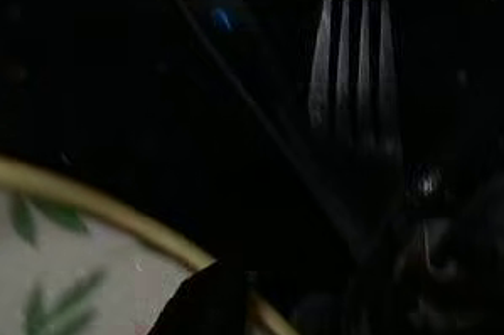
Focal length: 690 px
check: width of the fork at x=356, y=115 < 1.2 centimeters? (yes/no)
No.

